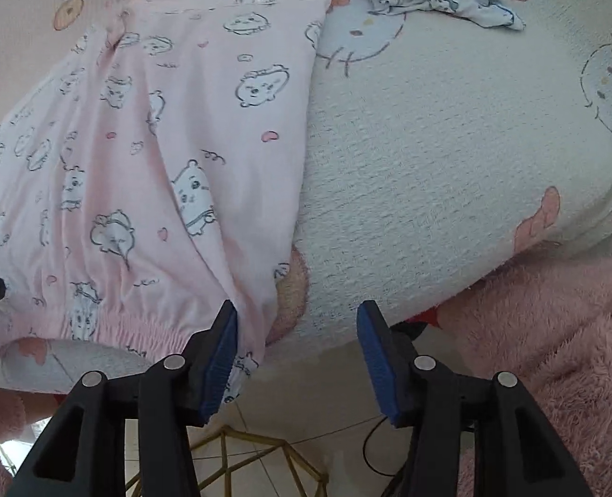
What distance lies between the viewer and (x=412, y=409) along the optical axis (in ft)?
0.210

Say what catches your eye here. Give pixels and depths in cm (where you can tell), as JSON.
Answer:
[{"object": "fluffy pink fabric", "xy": [583, 327]}, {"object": "bottoms", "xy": [148, 171], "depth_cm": 16.1}]

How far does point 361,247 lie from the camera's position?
0.151 metres

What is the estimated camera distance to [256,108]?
167 mm

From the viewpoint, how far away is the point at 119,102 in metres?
0.182

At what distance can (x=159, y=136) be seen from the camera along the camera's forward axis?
16.4cm

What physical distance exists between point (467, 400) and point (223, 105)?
20.0 centimetres

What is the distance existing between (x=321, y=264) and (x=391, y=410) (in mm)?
92

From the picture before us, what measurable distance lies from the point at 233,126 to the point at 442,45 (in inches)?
7.38

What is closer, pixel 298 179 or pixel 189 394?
pixel 189 394

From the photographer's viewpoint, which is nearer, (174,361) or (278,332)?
(174,361)

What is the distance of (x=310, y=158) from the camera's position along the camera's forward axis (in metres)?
0.164

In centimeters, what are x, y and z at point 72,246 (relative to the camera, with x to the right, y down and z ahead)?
(-15.9, 0.0, 15.2)

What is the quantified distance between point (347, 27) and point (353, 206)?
165 mm

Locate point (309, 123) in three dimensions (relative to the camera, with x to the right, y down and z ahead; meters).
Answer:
(0.002, -0.078, 0.170)

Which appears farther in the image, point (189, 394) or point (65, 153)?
point (65, 153)

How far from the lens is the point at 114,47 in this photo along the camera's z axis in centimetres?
20.3

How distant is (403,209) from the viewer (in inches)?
6.03
